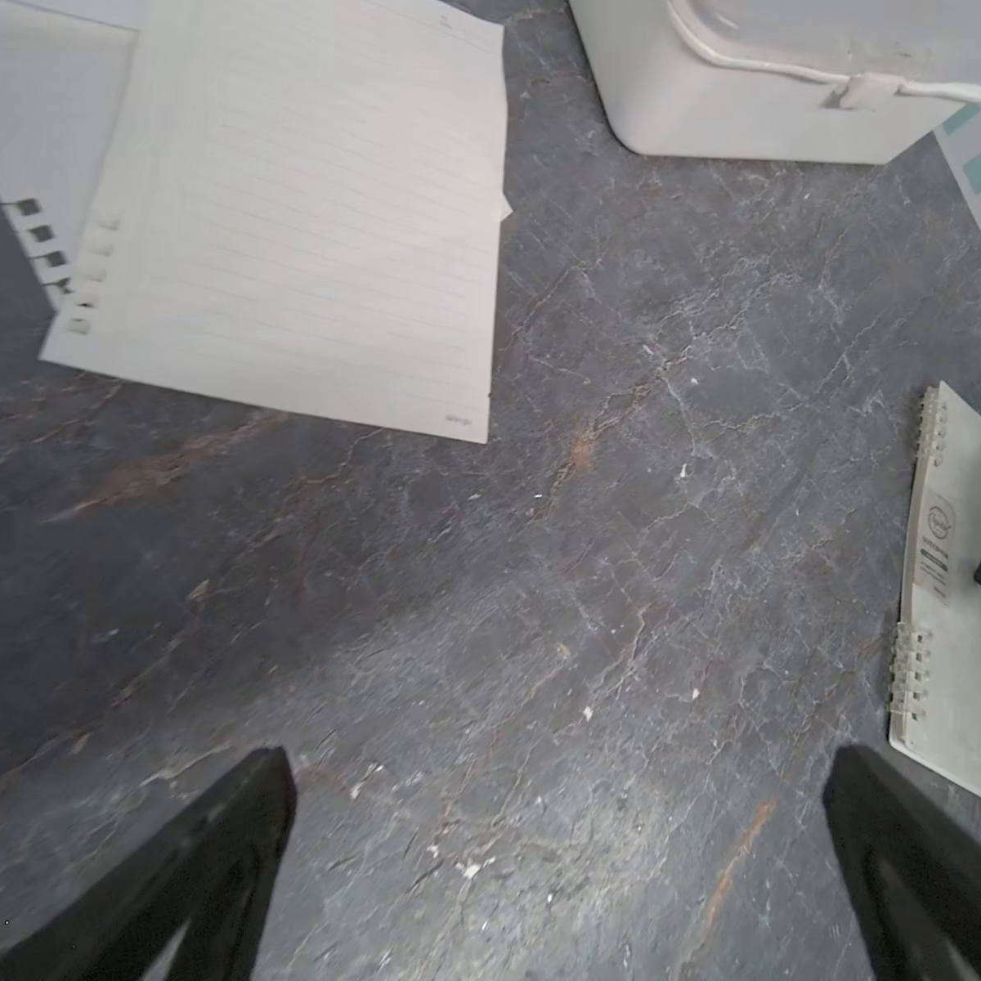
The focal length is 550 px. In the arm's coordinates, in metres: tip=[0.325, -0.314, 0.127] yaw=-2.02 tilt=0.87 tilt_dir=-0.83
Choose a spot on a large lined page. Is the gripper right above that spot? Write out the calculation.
Large lined page: pixel (290, 243)
Going straight down, the gripper lands at: (422, 728)
Gap right in the picture ≈ -0.065 m
Gap up in the picture ≈ 0.166 m
Picture right, in the arm's axes = (cos(yaw), sin(yaw)) = (cos(-2.02), sin(-2.02)) = (-0.434, -0.901)
Picture up, in the arm's axes = (-sin(yaw), cos(yaw)) = (0.901, -0.434)
Move = gap right * picture right + gap up * picture up = -0.065 * (-0.434, -0.901) + 0.166 * (0.901, -0.434) = (0.178, -0.013) m
New position = tip + move = (0.325, -0.314) + (0.178, -0.013) = (0.503, -0.327) m
Distance to move = sqrt(0.178^2 + (-0.013)^2) = 0.178 m
Lined up (within 0.02 m)? 0.178 >= 0.02, so no
